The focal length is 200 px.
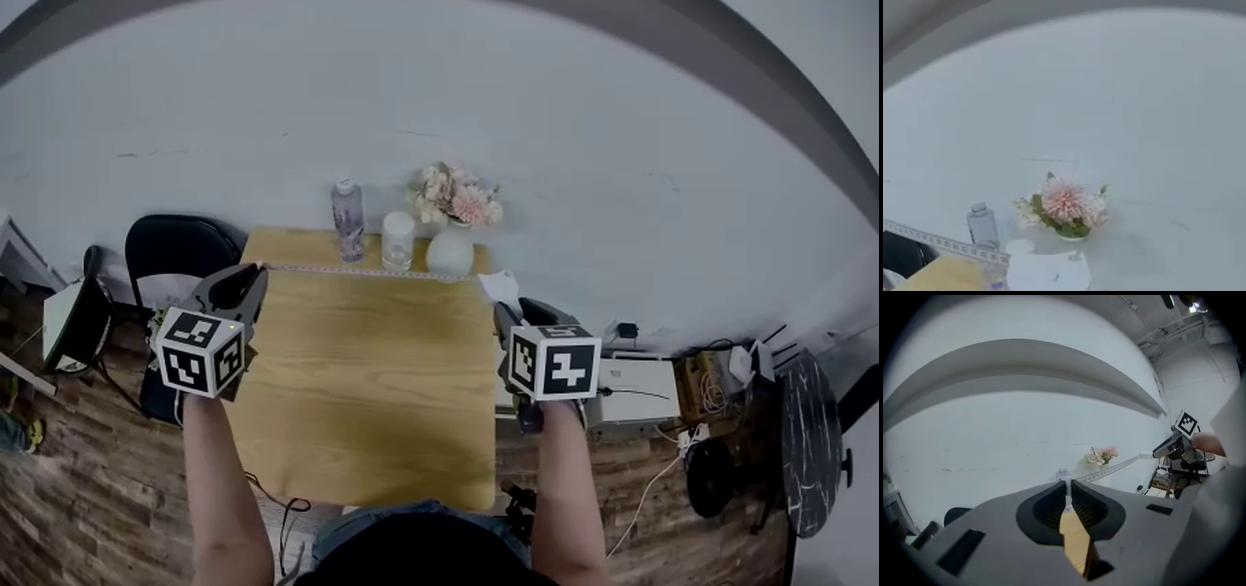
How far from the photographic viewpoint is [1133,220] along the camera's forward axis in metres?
0.361

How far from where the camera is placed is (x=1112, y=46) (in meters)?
0.364

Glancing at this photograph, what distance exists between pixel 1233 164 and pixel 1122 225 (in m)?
0.235

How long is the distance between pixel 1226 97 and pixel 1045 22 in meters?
0.356

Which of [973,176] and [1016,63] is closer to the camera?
[1016,63]

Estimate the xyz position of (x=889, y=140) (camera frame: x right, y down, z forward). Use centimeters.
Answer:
(-64.7, -6.0, 62.5)

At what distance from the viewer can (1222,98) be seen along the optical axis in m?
0.305

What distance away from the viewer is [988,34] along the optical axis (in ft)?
1.469

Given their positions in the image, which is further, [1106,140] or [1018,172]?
[1018,172]

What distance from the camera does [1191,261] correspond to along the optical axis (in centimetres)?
32.0

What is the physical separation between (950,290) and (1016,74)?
544mm

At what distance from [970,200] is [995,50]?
1.225 ft

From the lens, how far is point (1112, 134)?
1.218 ft

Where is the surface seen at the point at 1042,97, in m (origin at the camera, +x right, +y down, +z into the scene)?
(-0.044, -0.097, 0.413)

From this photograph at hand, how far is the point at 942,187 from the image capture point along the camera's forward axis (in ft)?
1.742

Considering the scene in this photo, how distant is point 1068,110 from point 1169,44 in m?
0.213

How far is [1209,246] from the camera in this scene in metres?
0.310

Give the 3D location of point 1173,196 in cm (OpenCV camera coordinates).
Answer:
(19.9, 8.4, 33.7)

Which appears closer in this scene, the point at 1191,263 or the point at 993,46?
the point at 1191,263

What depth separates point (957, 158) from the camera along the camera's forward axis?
0.501 metres

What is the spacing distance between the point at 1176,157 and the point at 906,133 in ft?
2.482
